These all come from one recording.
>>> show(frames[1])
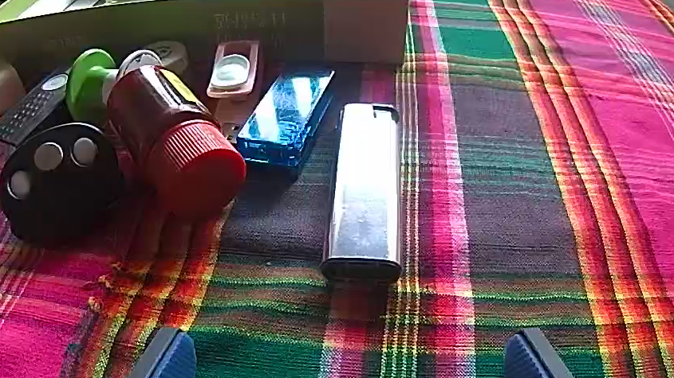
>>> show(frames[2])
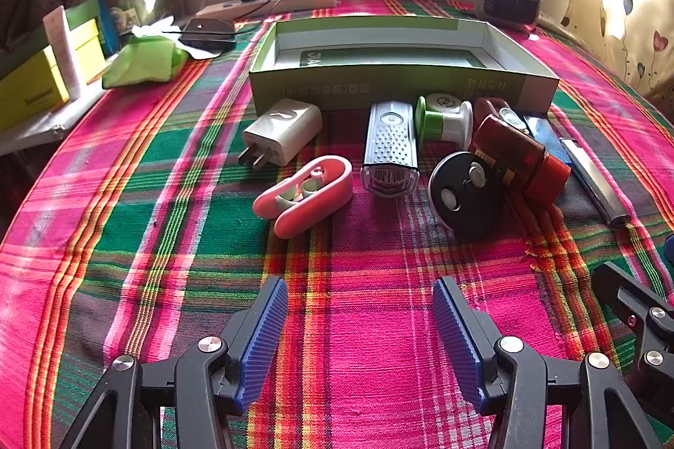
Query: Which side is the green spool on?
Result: right
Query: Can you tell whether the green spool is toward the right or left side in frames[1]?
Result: left
